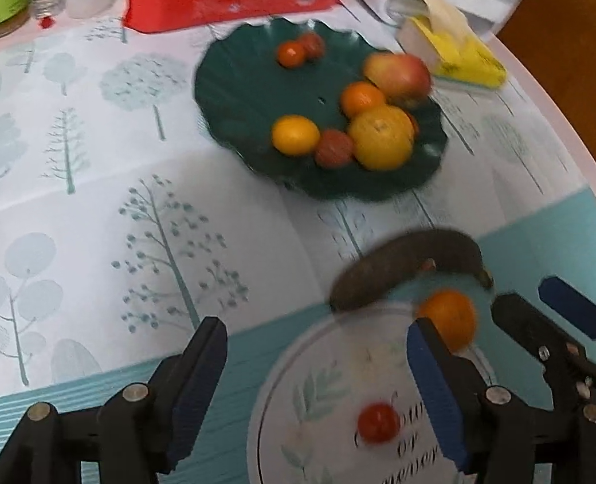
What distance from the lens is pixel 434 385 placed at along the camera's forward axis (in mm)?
87

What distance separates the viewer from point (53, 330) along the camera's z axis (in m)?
0.182

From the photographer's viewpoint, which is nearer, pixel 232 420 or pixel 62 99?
pixel 232 420

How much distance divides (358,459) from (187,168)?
0.241m

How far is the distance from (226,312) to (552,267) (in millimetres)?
341

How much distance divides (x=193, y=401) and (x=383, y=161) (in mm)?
232

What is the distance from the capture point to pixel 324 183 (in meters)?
0.264

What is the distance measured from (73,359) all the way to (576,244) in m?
0.529

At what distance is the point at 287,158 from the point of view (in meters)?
0.272

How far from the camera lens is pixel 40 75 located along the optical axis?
25.9 centimetres

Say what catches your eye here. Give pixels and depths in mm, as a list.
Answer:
- dark overripe banana (407, 268): 235 mm
- dark green wavy plate (246, 88): 299 mm
- small red tomato (378, 423): 190 mm

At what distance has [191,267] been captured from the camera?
8.89 inches

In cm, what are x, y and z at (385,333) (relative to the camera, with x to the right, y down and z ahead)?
(6.2, 6.5, 24.0)

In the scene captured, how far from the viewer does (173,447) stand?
6.6cm

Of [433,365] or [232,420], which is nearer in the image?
[433,365]

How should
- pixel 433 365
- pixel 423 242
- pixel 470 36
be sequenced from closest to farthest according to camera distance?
1. pixel 433 365
2. pixel 423 242
3. pixel 470 36

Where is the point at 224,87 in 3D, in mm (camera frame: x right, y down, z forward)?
(-66, -135, 285)

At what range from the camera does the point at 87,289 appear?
0.658 ft
